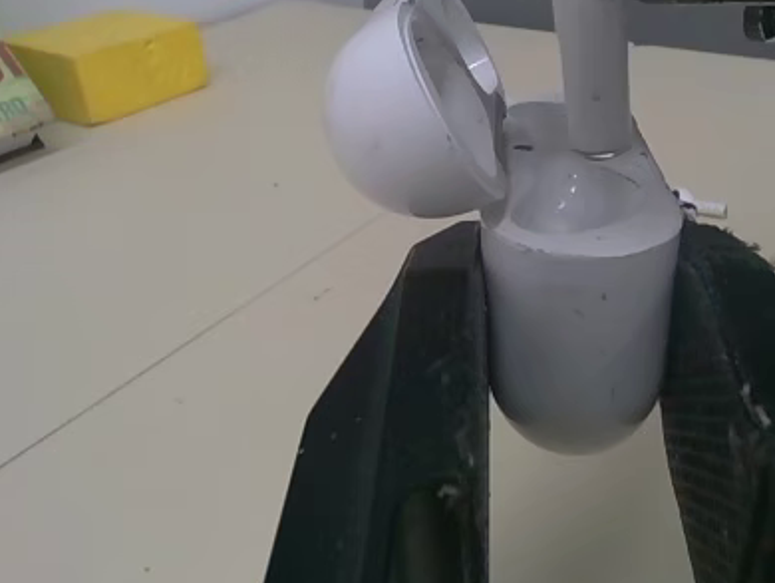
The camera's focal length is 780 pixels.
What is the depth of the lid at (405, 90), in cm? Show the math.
Real span ≈ 2.1 cm
Endpoints: (369, 18), (466, 212)
Span in the image = √((466 - 369)² + (212 - 18)²) = 217 px
Distance = focal length · real span / span in the image = 780 · 2.1 / 217 = 7.5 cm
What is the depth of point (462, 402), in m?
0.06
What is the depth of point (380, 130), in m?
0.07
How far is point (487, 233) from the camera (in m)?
0.08
